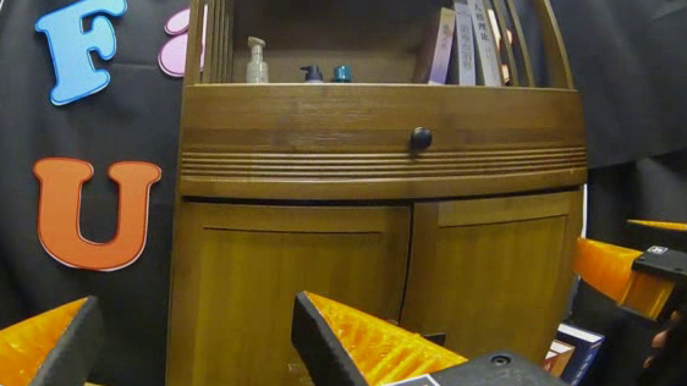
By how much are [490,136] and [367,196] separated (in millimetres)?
172

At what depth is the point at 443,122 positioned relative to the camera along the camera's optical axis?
1.428 feet

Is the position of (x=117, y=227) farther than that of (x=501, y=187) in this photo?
Yes

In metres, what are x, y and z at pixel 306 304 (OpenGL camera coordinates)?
(-0.012, -0.050, -0.149)

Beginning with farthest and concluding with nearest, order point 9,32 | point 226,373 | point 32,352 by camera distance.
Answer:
point 9,32 > point 226,373 > point 32,352

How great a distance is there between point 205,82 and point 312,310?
1.481 ft

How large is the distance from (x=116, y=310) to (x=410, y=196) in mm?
686

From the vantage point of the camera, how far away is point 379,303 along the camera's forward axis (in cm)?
43.2

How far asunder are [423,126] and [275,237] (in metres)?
0.211

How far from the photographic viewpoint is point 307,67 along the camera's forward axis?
0.752m

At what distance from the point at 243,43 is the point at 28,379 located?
81.1cm

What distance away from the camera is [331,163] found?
0.411 m

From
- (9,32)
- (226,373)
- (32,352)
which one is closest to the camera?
(32,352)

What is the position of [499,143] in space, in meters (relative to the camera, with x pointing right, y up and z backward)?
(0.191, 0.056, -0.443)

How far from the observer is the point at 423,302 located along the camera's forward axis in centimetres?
44.0

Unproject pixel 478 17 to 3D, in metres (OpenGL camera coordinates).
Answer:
(0.299, 0.366, -0.684)

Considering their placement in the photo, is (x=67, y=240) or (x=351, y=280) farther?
(x=67, y=240)

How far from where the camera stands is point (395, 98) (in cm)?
42.8

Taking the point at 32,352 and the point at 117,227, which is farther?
the point at 117,227

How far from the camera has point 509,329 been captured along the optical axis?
45.0 centimetres

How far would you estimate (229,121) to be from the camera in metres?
0.396

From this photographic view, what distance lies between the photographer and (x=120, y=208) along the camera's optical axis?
0.712 metres

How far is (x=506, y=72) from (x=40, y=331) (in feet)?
2.604
